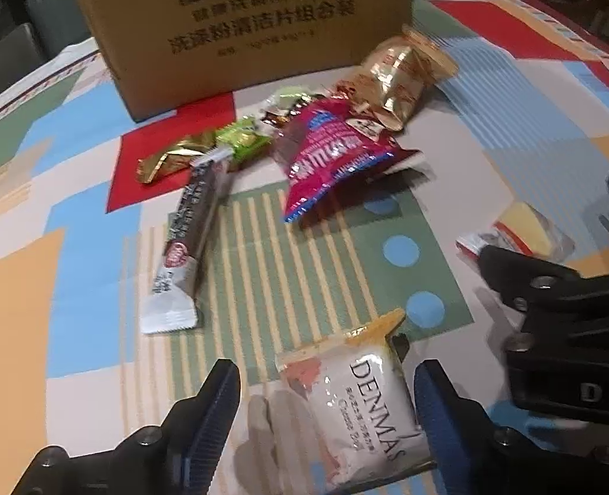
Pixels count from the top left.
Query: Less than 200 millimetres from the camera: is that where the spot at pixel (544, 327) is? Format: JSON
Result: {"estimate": true}
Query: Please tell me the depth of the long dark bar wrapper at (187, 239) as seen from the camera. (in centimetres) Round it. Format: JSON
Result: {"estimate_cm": 17}
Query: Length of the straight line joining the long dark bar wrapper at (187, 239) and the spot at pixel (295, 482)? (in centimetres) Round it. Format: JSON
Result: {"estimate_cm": 12}
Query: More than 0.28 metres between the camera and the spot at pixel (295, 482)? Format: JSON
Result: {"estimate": false}
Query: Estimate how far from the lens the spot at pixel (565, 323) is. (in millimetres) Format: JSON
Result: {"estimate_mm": 78}
